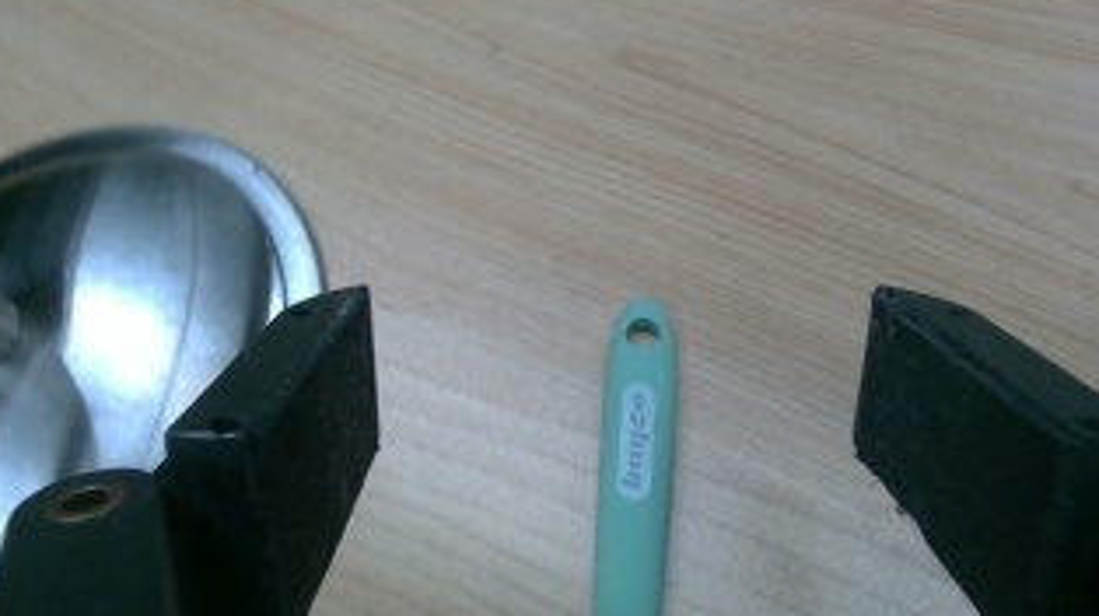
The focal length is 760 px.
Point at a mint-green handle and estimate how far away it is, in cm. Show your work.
Pixel: (635, 467)
Edges: (598, 500), (665, 504)
Size in pixels = √((665 − 598)² + (504 − 500)²) = 67 px
Physical size ≈ 1.3 cm
Distance = focal length × physical size / size in pixels = 760 × 1.3 / 67 = 14.7 cm
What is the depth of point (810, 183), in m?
0.187
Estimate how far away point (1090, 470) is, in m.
0.066
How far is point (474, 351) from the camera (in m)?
0.178
